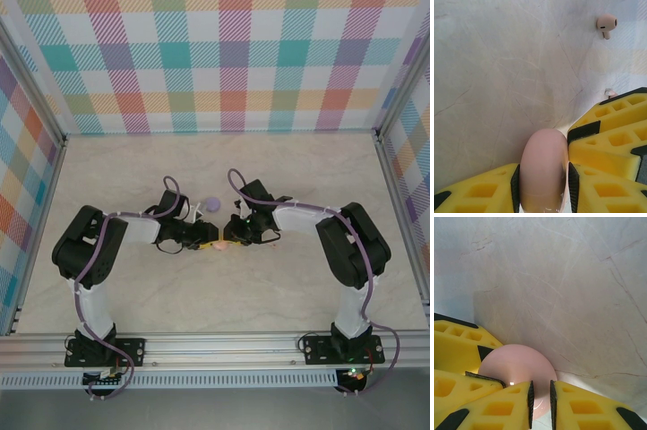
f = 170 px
**depth of point <535, 77>
A rough figure will do. Spell it out.**
ten centimetres

**How far into the scene is point <567, 156>, counting from the camera? A rough figure will do. Spell it out.**
ten centimetres

**the camera and point <544, 11> less than 5.7 centimetres apart? (yes/no)**
no

**Pick the farther one: point <560, 87> or the pale pink round charging case @ <542, 151>.**
point <560, 87>

**How far off is point <466, 182> from whoever took this picture? A rough figure will do. Spell it out.**
seven centimetres

**What's the z-distance of point <501, 82> from the camera? A rough figure will do. Spell it out.**
eight centimetres

**If you measured straight from the pale pink round charging case @ <542, 151> to point <466, 182> with a ruler, what would you get? A rough figure will do. Spell it out.**
four centimetres

**what depth is point <550, 144> at
A rough figure will do. Spell it out.**
nine centimetres

